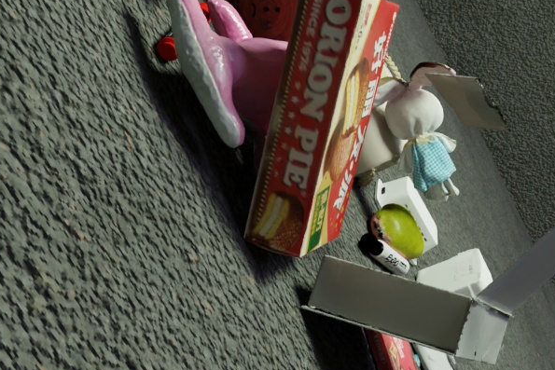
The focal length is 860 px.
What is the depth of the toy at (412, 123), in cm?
115.7
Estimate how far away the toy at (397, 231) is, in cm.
119.7
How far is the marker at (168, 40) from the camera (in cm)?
81.5
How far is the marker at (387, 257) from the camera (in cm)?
113.6
